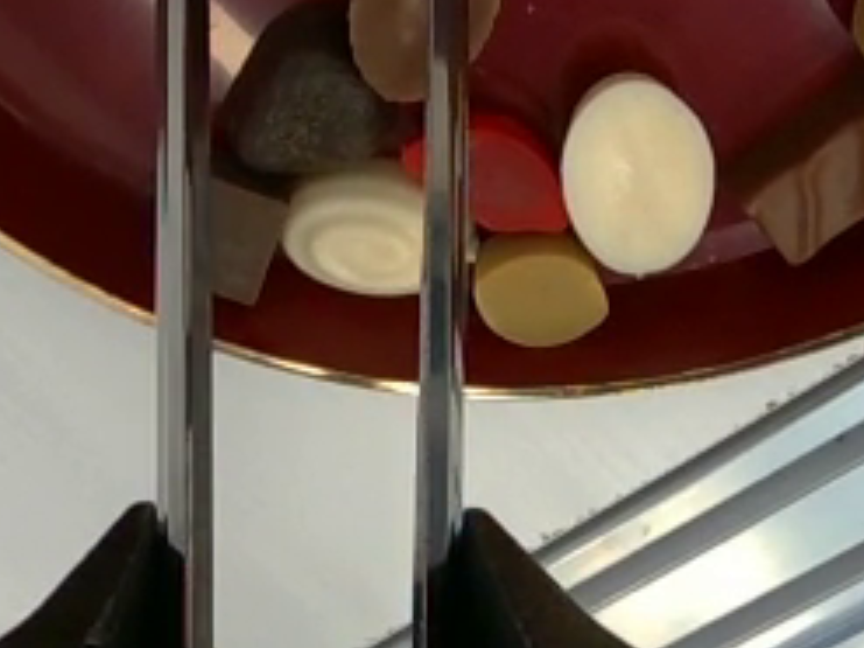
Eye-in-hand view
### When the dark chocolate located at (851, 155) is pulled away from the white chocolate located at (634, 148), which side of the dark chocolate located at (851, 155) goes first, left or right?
right

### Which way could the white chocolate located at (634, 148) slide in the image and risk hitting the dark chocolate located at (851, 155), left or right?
right

